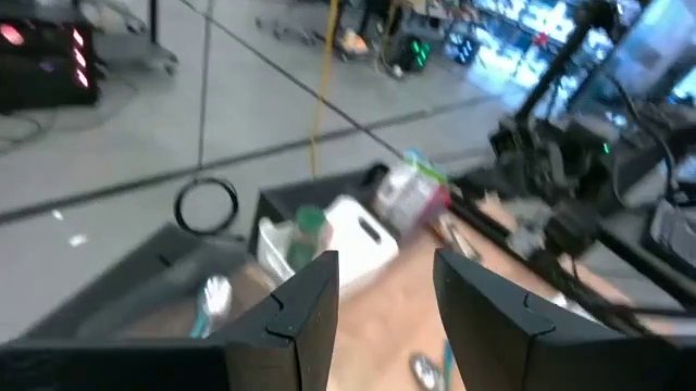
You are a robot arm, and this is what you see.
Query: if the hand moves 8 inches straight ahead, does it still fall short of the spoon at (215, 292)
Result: yes
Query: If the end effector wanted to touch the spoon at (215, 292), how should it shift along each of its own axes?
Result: It's 187 millimetres to the left, 215 millimetres down and 291 millimetres forward in the gripper's frame.
